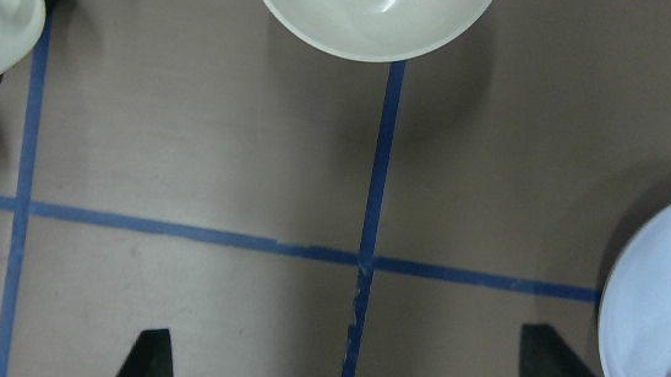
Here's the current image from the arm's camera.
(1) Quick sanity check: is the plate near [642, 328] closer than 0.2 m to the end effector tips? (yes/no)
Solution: no
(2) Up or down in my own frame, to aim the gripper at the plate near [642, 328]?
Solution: down
